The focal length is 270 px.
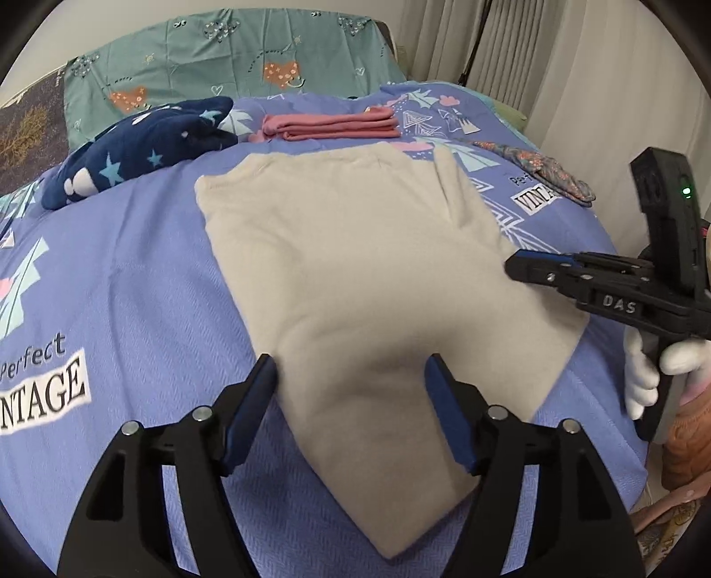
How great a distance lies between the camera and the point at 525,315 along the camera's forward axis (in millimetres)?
159

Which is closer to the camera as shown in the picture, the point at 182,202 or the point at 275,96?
the point at 182,202

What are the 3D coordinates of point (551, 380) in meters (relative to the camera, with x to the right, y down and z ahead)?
(0.126, 0.057, 0.131)

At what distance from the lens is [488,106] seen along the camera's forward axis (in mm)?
705

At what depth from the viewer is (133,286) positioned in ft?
0.467

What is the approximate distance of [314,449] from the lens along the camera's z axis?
9.8 cm

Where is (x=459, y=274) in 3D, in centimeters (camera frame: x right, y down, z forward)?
(7.1, -0.9, 16.9)

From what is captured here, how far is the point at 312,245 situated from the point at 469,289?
0.340 ft

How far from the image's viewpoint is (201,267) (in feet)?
0.533

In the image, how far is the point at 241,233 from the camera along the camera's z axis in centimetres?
16.7

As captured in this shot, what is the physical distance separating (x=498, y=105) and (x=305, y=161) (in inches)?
37.02

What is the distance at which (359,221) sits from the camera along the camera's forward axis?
0.194 metres

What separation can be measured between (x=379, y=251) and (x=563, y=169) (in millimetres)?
512

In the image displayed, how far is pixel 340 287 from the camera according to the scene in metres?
0.149

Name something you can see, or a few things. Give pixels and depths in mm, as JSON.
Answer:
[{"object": "beige garment", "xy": [356, 267], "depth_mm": 162}]

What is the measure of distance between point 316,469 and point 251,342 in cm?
7.3

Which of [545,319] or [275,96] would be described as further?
[275,96]

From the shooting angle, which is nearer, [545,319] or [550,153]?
[545,319]
